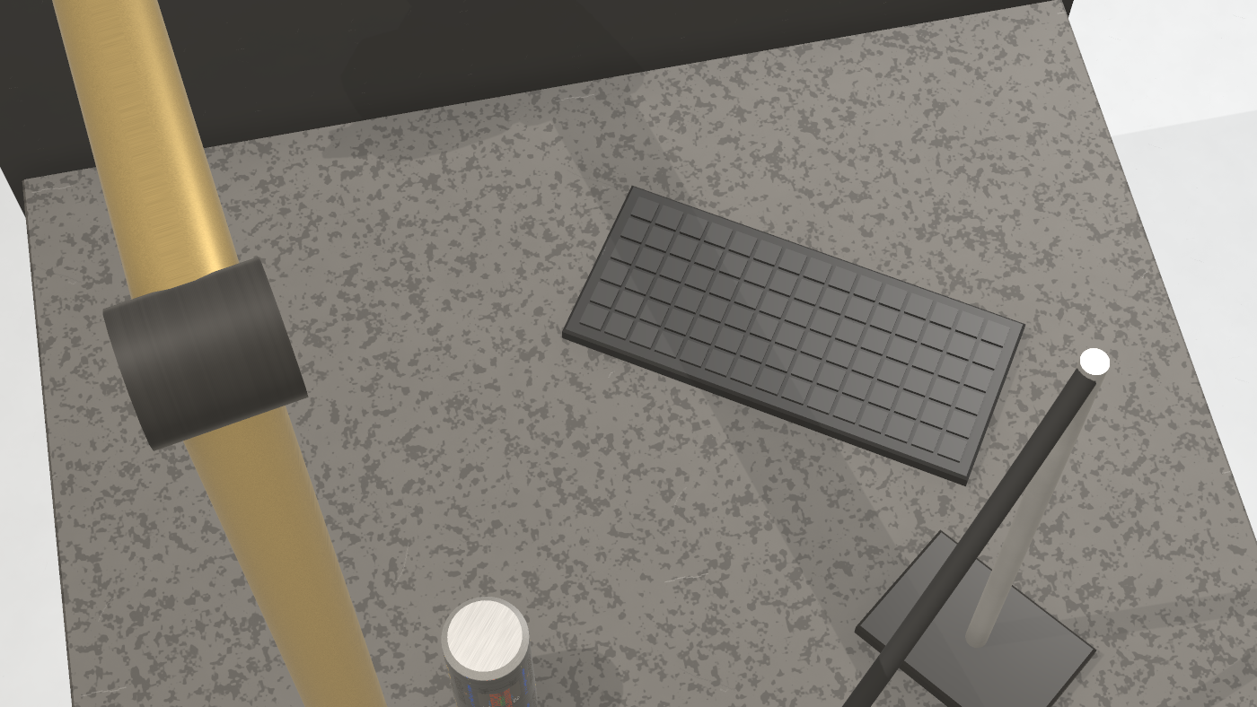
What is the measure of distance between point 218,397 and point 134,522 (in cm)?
77.2

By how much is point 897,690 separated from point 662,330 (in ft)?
0.987

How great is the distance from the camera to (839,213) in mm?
1585

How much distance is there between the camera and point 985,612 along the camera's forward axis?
1362 mm

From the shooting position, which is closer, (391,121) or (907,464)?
(907,464)

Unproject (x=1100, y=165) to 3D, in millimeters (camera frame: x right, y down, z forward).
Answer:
(349, -139, 1603)

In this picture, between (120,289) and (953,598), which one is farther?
(120,289)

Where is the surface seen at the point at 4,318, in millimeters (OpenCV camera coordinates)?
(-728, -40, 2525)

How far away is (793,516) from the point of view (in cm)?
147.8

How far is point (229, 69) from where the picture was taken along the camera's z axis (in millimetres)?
1531

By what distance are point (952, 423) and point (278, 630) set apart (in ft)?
2.110

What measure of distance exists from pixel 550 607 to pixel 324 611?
0.495 meters

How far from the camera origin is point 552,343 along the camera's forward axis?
1.538 meters

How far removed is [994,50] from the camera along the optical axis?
1648 mm

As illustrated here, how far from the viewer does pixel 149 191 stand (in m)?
0.782

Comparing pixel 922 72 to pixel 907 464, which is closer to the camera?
pixel 907 464

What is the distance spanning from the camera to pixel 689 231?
1559 mm

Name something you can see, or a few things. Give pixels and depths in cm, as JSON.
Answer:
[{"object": "can", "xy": [488, 655], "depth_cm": 129.4}]
